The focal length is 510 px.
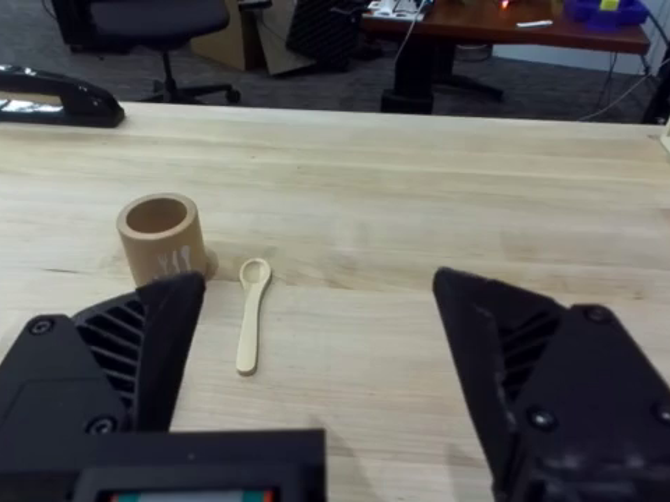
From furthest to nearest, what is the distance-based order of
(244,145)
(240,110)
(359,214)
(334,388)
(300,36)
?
(300,36), (240,110), (244,145), (359,214), (334,388)

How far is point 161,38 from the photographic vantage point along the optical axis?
195.8 cm

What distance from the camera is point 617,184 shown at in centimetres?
53.0

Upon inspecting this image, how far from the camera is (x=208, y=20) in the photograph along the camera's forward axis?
2007 millimetres

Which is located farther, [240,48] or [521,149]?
[240,48]

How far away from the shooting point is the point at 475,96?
2.712 meters

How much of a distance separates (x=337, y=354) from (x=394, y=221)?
163 mm

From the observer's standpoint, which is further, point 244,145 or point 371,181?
point 244,145

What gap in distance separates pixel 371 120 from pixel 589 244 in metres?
0.291

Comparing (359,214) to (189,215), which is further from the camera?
(359,214)

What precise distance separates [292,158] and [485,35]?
0.910 meters

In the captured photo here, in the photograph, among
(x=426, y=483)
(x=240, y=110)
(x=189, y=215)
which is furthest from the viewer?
(x=240, y=110)

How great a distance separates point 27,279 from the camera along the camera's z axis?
0.398 m

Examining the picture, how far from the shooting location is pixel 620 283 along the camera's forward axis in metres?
0.419

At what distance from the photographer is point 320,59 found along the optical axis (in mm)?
2916

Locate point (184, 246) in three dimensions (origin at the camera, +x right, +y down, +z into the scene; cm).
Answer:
(-11.0, -0.4, 37.0)

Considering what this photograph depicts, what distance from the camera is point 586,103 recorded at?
106.47 inches

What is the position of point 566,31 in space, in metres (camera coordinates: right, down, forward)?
(0.545, -0.522, 1.223)

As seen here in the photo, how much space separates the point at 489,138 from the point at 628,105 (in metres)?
2.530

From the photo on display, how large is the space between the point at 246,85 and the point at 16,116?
2335 millimetres

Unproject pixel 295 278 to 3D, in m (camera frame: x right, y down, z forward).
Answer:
(-0.032, 0.022, 0.410)

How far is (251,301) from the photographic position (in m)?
0.383

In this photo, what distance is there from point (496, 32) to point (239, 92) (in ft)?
5.667
